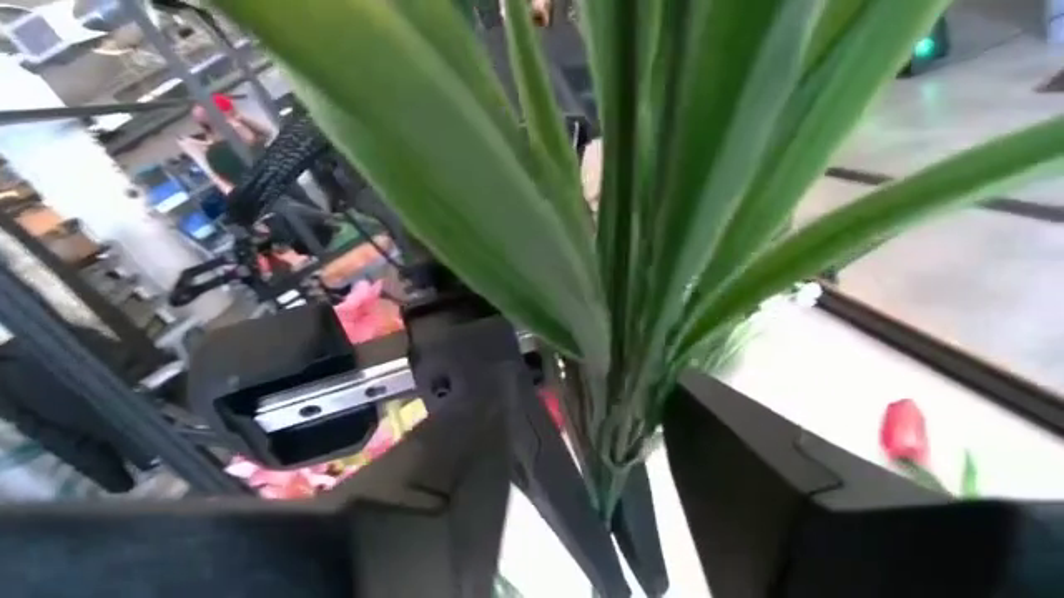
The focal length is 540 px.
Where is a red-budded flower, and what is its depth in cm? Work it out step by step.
Location: (903, 431)
Edge pixels: (904, 399), (904, 460)
Apparent size = 460 - 399 = 61 px
Physical size ≈ 4.9 cm
Distance from the camera = focal length * physical size / apparent size = 540 * 4.9 / 61 = 43.4 cm
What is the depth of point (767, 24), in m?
0.065
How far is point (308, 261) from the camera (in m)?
2.036
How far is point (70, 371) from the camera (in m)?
0.561
